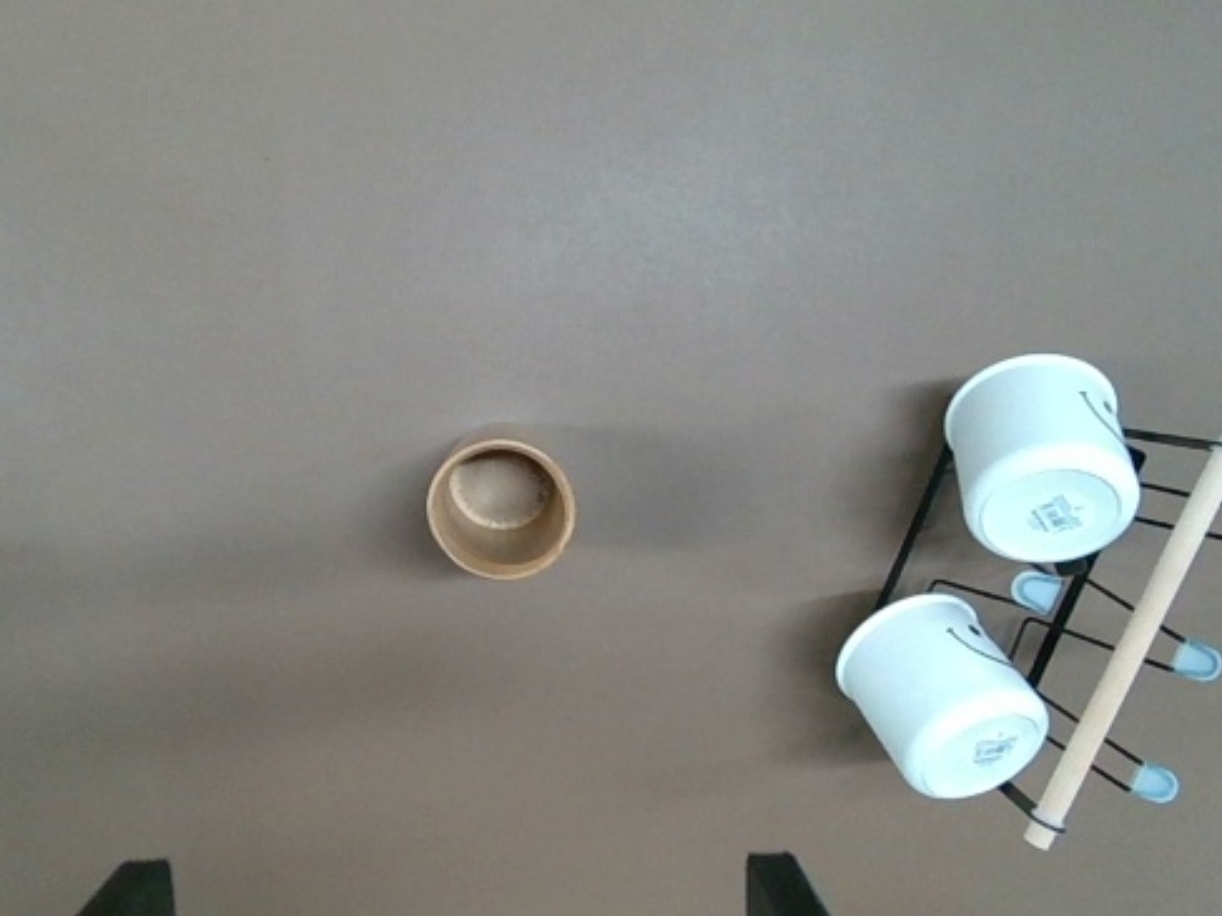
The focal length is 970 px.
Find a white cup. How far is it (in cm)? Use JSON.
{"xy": [959, 721], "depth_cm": 52.6}
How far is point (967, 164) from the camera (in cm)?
63.2
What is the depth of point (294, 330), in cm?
64.4
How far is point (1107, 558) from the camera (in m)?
0.676
